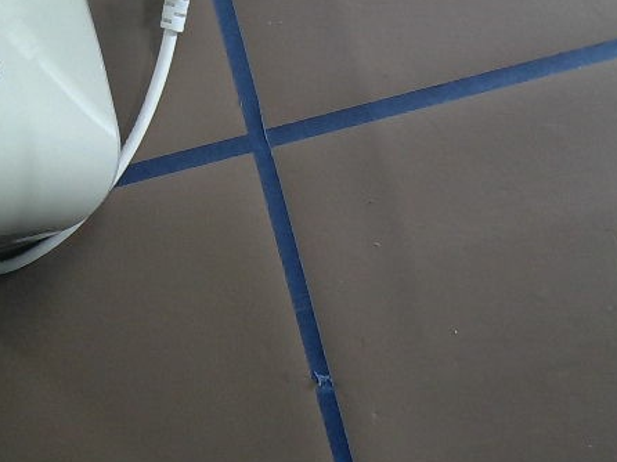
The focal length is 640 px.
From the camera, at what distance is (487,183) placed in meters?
0.345

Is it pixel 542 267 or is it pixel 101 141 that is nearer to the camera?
pixel 101 141

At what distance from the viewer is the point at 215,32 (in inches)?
13.54

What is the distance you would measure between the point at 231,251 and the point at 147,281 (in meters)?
0.048

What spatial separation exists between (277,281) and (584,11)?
0.218 m

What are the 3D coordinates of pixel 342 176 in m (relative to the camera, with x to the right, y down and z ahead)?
(0.018, -0.029, 0.346)

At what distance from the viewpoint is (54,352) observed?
1.154ft

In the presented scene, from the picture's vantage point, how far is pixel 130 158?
345mm

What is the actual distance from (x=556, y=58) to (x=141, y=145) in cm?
22.7

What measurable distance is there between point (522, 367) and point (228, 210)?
0.181 meters

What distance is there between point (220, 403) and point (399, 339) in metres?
0.103

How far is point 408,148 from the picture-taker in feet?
1.130

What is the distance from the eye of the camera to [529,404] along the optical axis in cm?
34.9

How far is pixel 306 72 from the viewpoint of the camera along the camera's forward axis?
0.344 m

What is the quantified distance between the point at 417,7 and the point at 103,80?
166mm

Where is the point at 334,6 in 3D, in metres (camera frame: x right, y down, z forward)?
(0.014, -0.119, 0.342)

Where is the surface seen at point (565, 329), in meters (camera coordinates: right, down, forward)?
(0.140, 0.054, 0.347)

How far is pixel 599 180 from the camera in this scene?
343 millimetres

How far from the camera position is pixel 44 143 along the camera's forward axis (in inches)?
9.49

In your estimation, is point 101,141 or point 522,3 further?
point 522,3

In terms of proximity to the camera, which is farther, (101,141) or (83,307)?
(83,307)
